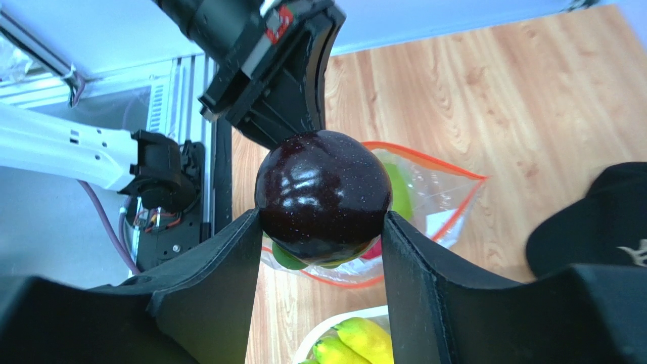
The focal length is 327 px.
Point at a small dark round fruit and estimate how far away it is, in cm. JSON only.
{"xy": [322, 195], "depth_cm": 12.8}
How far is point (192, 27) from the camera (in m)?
0.202
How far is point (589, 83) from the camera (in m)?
0.518
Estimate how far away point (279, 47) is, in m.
0.180
